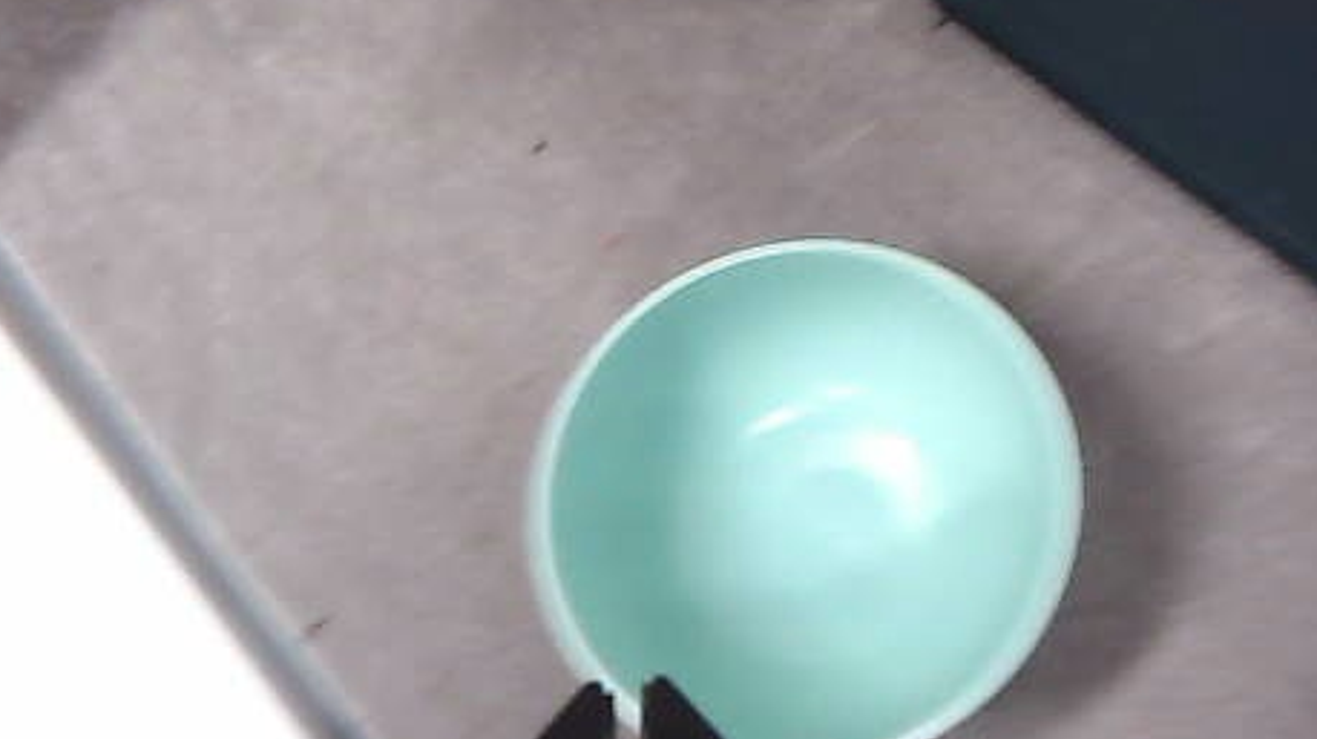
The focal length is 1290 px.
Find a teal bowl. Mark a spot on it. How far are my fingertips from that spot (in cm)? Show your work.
Where the fingertips would meet: pixel (631, 724), depth ≈ 12.3 cm
Teal bowl: pixel (806, 501), depth ≈ 33.2 cm
Forward = object depth − fingertip depth = 33.2 − 12.3 = 20.9 cm
Right of the fingertips ≈ 4.7 cm
Down from the fingertips ≈ -0.7 cm
Distance = √(forward² + right² + down²) = √(20.9² + 4.7² + (-0.7)²) = 21.4 cm
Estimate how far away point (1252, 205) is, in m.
0.322
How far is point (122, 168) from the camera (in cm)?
44.7
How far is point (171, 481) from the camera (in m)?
0.403
